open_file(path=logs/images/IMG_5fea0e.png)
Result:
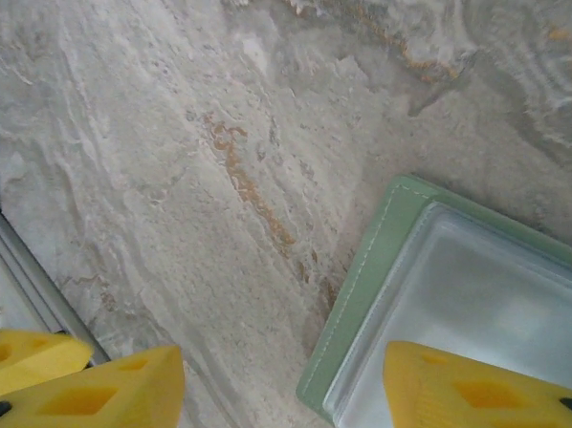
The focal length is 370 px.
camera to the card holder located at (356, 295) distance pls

128 millimeters

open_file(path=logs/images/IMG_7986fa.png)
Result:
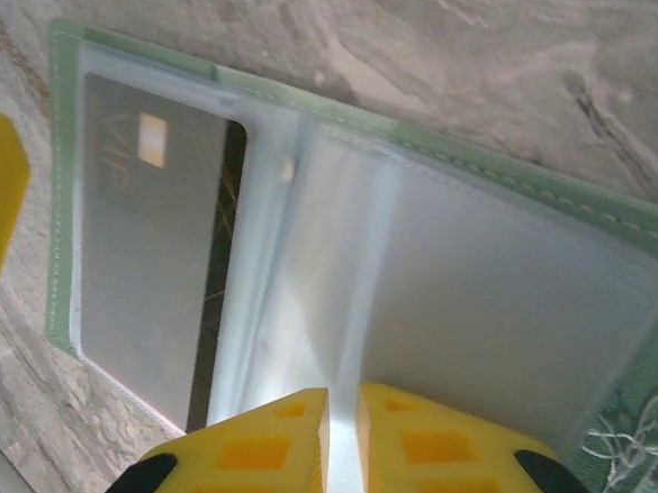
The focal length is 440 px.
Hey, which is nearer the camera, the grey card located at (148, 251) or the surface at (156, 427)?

the grey card located at (148, 251)

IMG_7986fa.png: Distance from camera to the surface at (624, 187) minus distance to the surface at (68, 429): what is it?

-116 millimeters

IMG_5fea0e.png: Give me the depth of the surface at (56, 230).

317 millimeters

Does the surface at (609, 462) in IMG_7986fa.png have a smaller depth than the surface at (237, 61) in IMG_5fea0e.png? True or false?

true

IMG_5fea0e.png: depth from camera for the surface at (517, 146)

97 millimeters

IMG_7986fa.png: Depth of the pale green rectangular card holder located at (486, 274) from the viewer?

77 millimeters

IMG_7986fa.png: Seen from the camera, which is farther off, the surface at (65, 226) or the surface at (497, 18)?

the surface at (65, 226)

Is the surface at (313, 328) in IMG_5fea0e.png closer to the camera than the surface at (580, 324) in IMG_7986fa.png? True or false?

false

